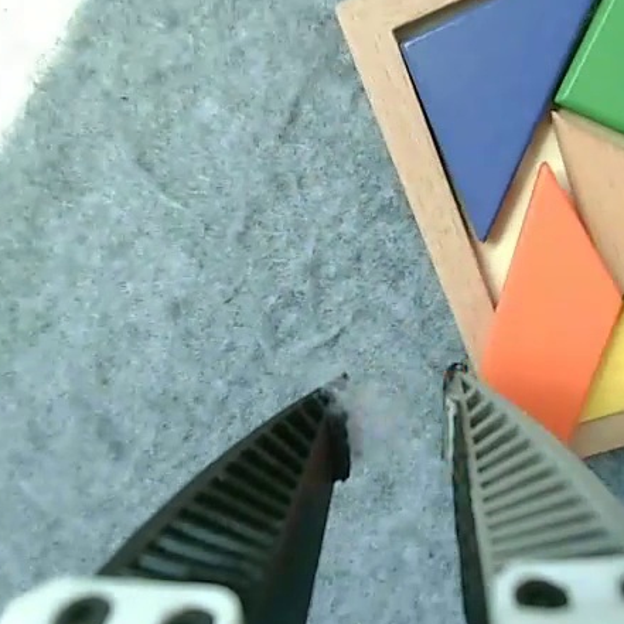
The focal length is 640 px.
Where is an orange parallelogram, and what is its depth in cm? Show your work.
Position in the image: (556, 303)
Endpoints: (503, 286), (616, 322)
Apparent size = √((616 − 503)² + (322 − 286)²) = 119 px
Actual size ≈ 2.7 cm
Depth = focal length × actual size / apparent size = 640 × 2.7 / 119 = 14.5 cm
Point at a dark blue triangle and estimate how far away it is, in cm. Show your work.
Position in the image: (501, 77)
Endpoints: (405, 37), (549, 103)
Apparent size = √((549 − 405)² + (103 − 37)²) = 158 px
Actual size ≈ 3.4 cm
Depth = focal length × actual size / apparent size = 640 × 3.4 / 158 = 13.8 cm
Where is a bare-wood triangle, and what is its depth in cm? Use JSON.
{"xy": [621, 204], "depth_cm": 14.3}
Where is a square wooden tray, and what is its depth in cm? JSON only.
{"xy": [378, 91], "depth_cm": 14.2}
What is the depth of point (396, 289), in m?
0.162
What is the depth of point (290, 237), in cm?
16.2
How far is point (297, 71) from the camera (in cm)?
15.0
